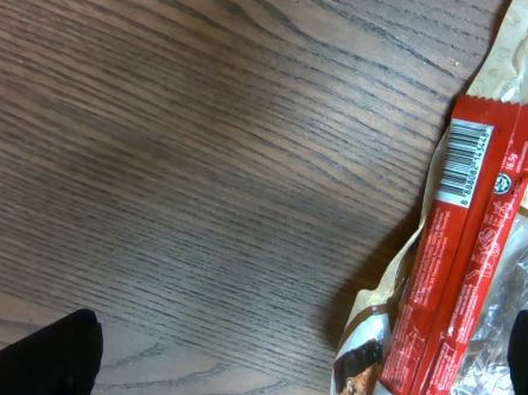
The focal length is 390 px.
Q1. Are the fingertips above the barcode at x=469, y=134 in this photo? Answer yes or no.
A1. No.

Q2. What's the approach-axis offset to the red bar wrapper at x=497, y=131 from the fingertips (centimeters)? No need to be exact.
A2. 7 cm.

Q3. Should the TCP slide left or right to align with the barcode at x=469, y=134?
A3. Right.

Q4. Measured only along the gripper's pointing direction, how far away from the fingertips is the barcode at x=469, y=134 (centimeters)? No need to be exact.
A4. 7 cm.

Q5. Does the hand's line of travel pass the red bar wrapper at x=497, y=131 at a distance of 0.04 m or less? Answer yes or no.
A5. No.

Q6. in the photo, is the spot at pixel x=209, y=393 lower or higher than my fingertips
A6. Lower.

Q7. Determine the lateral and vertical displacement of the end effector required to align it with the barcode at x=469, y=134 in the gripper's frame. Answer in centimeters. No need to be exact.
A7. Right: 7 cm; up: 3 cm.

